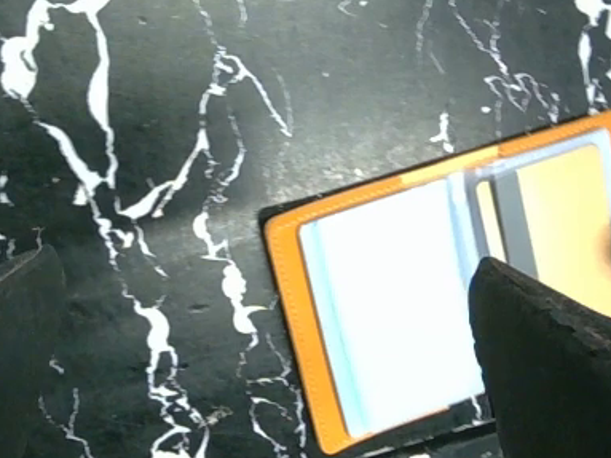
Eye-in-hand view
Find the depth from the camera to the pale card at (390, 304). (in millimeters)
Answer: 278 millimeters
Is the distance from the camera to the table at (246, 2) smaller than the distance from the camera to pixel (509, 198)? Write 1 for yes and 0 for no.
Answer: 1
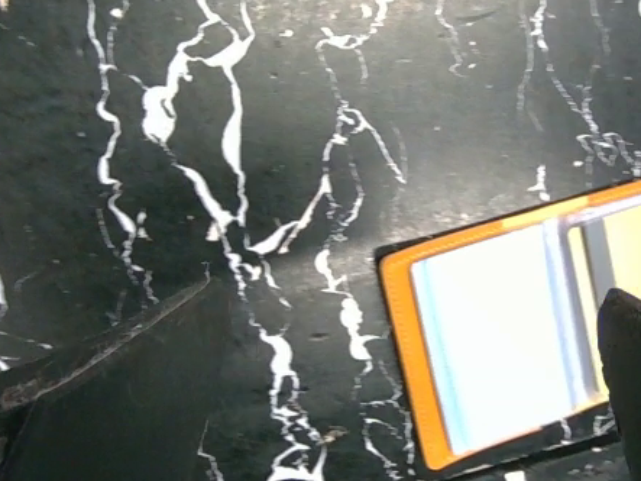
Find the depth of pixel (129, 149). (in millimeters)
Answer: 248 millimeters
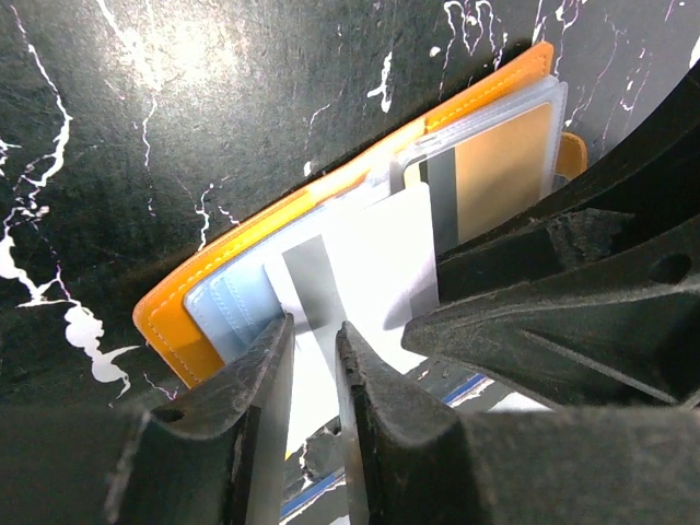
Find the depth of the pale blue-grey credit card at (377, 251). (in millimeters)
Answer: 152 millimeters
